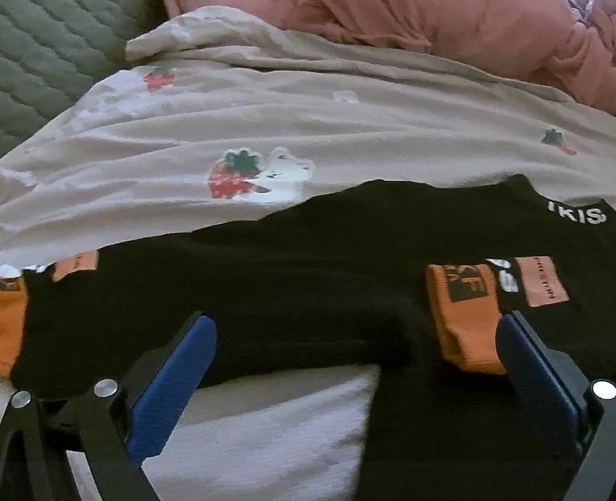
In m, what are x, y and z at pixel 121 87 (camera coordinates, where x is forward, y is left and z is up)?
(0.382, 0.259, 0.209)

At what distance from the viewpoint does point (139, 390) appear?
7.4 cm

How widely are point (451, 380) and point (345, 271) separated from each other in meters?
0.101

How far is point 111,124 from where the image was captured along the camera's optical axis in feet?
1.081

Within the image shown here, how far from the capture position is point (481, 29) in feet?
1.347

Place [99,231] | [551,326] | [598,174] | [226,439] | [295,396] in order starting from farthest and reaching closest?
[598,174]
[99,231]
[551,326]
[295,396]
[226,439]

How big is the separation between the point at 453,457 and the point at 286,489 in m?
0.088

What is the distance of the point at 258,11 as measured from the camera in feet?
1.605

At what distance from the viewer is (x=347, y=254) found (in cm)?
24.8

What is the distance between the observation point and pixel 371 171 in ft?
1.064

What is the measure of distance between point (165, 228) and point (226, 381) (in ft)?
0.458

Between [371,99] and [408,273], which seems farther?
[371,99]

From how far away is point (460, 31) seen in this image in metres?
0.418

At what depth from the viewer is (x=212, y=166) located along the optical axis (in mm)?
311

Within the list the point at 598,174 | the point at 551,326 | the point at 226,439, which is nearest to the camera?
the point at 226,439

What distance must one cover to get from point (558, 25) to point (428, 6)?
9.52 inches

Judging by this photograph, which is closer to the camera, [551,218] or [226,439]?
[226,439]

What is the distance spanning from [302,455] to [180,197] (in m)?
0.223

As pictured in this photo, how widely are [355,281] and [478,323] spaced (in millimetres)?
88

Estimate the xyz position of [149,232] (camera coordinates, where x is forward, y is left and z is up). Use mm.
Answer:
(262, 130, 13)

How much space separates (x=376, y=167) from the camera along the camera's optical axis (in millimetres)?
329

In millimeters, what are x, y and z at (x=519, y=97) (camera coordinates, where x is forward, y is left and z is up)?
(435, -330, 240)

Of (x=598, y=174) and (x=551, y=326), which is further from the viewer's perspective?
(x=598, y=174)
